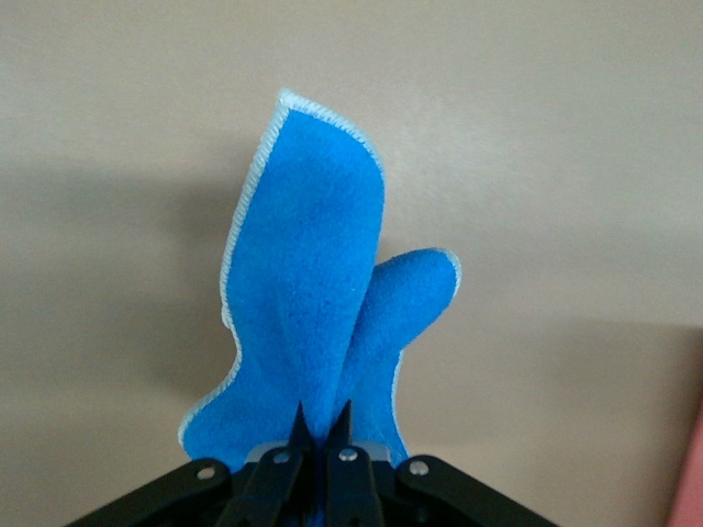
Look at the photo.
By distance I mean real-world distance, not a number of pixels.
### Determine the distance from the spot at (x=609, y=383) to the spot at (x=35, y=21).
~455 mm

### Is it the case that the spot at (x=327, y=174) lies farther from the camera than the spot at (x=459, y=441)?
no

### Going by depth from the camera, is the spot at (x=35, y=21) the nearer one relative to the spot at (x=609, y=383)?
yes

